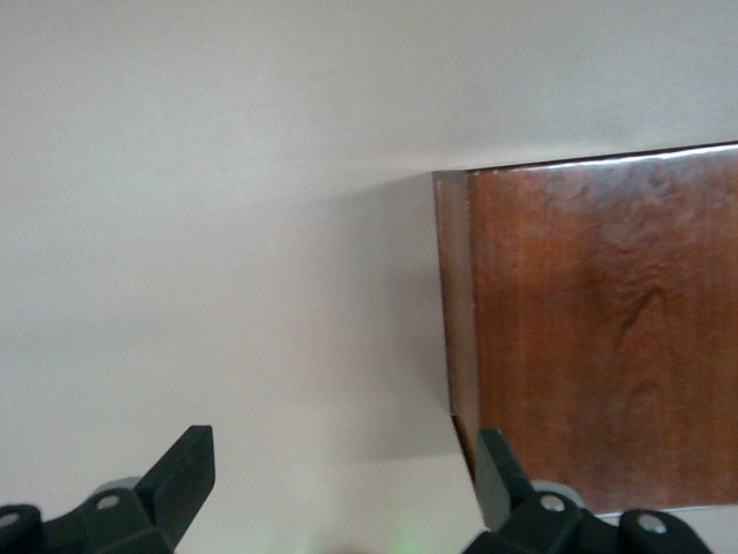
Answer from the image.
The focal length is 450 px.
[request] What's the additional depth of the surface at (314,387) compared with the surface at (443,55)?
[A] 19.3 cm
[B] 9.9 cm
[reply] B
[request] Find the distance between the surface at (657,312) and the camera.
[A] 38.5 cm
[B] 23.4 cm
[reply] A
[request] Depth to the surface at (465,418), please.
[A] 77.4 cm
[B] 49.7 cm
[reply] B
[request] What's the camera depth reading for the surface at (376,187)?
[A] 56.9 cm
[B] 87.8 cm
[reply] A
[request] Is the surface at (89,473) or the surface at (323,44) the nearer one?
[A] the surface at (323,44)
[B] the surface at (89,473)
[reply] A
